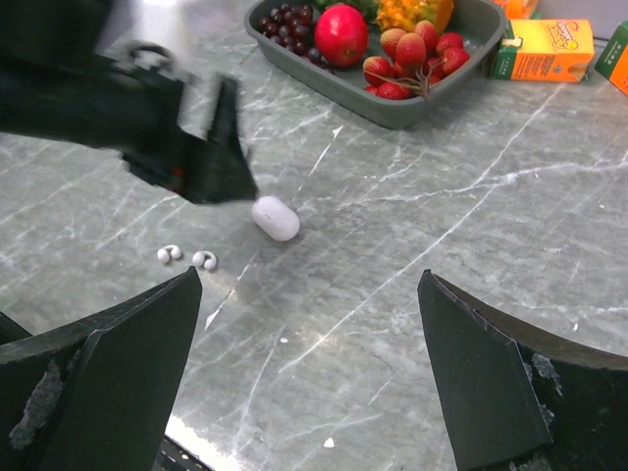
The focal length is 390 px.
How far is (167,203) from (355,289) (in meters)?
0.280

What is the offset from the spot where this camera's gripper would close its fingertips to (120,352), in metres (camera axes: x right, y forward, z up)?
(-0.043, -0.058, -0.010)

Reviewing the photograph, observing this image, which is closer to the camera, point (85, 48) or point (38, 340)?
point (38, 340)

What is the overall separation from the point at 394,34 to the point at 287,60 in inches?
6.10

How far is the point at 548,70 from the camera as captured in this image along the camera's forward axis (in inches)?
20.60

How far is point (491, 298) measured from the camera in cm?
40.0

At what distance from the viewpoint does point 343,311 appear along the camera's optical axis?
41.3cm

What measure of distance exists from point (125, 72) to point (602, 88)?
58.6 centimetres

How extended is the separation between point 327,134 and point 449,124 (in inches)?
6.61

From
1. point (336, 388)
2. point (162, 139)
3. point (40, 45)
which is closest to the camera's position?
point (40, 45)

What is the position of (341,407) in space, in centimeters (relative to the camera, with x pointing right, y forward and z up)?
(2.0, 36.7, -16.6)

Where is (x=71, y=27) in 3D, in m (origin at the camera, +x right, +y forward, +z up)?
(-0.130, 0.199, 0.107)

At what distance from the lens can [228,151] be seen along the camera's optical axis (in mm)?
312

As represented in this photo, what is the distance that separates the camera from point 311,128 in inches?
21.69

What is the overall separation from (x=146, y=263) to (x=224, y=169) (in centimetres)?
22.7

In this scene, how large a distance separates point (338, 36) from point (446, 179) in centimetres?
25.9

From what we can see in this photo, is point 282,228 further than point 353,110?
No

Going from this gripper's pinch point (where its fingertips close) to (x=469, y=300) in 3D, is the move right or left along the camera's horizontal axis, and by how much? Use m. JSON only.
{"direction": "right", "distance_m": 0.048}

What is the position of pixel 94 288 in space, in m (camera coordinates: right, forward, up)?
(-0.275, 0.465, -0.068)

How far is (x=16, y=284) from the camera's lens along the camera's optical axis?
0.483m

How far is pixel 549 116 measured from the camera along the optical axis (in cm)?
50.9

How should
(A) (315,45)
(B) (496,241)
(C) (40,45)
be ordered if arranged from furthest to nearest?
1. (A) (315,45)
2. (B) (496,241)
3. (C) (40,45)

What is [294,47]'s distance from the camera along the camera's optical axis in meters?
0.585

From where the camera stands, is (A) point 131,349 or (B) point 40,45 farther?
(B) point 40,45

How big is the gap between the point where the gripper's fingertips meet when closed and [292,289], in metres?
0.288

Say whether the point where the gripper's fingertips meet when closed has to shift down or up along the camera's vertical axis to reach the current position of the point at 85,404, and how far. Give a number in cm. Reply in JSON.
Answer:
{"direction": "down", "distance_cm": 1.7}

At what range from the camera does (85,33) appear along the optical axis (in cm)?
20.5
